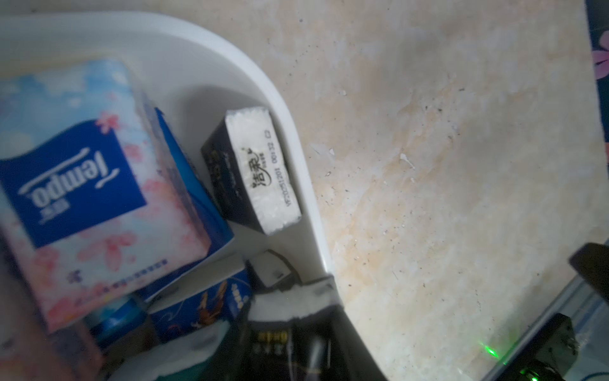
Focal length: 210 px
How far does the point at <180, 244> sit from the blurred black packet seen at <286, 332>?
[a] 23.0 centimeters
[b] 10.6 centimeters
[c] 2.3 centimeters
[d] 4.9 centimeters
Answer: d
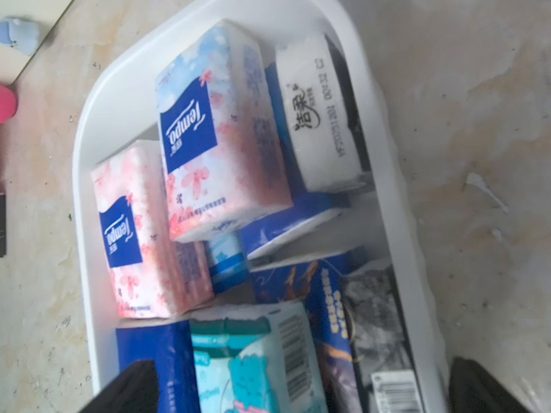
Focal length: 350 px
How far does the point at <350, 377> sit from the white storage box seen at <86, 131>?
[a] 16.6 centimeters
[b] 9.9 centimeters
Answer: a
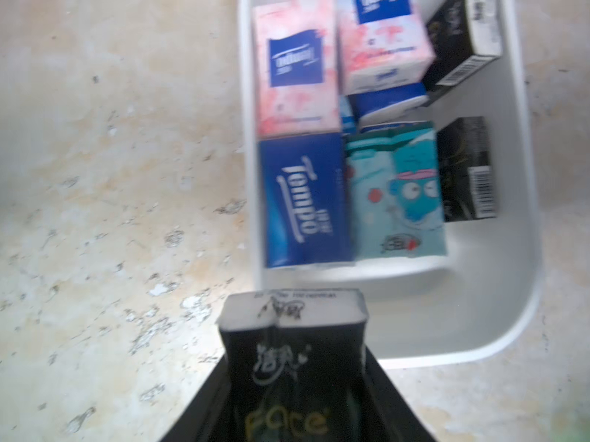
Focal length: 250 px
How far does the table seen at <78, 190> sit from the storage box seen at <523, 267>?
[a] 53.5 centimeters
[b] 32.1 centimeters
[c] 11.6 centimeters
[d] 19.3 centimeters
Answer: b
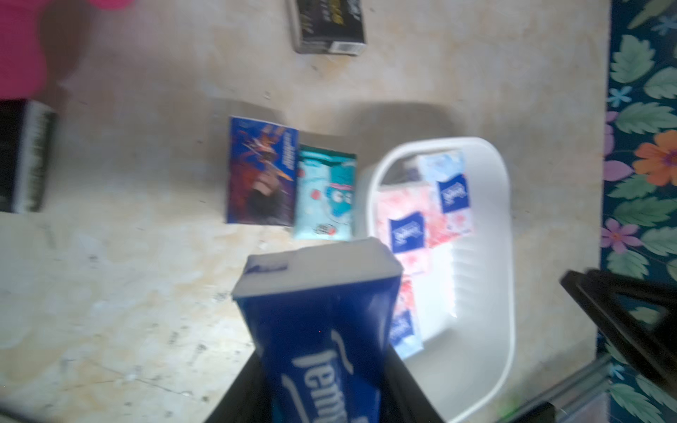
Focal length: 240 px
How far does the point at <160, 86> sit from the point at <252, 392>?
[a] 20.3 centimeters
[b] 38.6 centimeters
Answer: a
